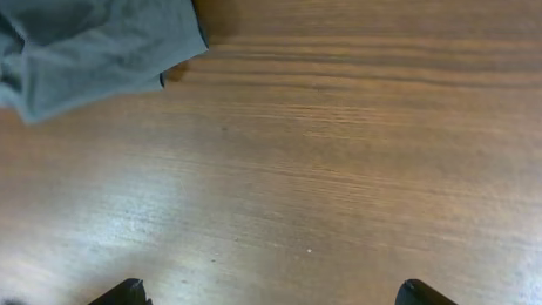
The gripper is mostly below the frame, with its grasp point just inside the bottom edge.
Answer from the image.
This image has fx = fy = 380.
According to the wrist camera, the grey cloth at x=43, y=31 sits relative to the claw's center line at 3.7 cm up.
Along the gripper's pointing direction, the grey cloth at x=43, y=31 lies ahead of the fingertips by 28.1 cm.
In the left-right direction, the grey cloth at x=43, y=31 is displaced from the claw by 20.4 cm left.
